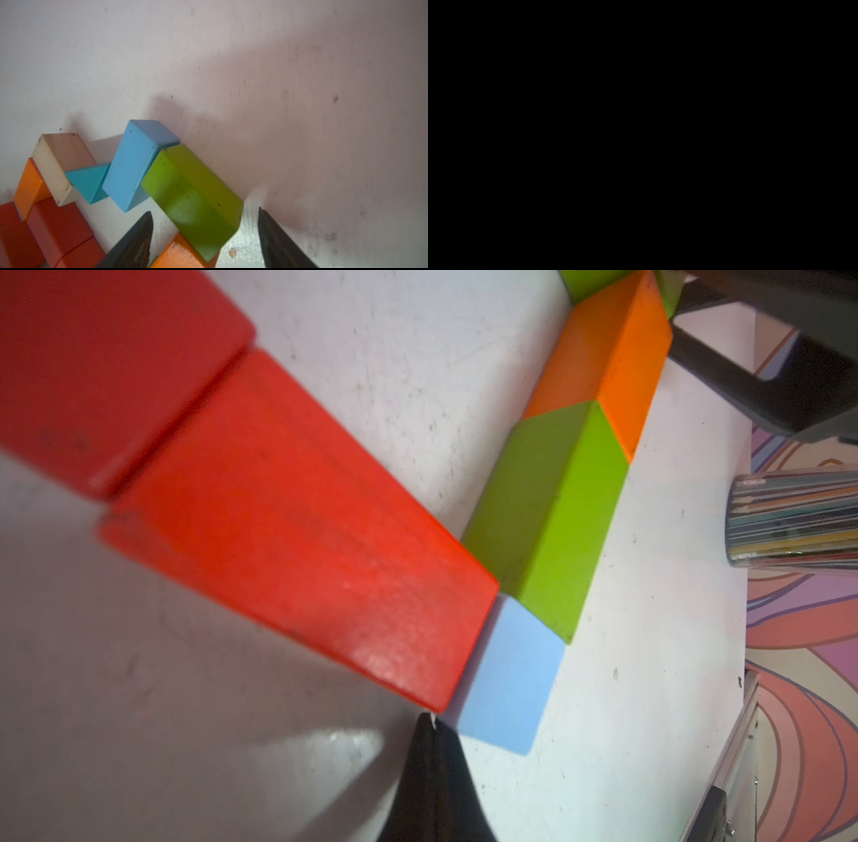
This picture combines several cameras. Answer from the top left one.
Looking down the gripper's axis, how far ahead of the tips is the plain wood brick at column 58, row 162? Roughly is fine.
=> about 4 centimeters
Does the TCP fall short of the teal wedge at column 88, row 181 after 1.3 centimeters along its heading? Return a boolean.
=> true
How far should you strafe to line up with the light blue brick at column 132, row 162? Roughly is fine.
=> 5 centimeters left
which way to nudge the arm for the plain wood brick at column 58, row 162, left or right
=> left
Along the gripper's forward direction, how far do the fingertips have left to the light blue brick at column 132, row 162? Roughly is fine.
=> about 2 centimeters
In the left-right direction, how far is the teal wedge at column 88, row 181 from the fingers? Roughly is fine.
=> 10 centimeters left
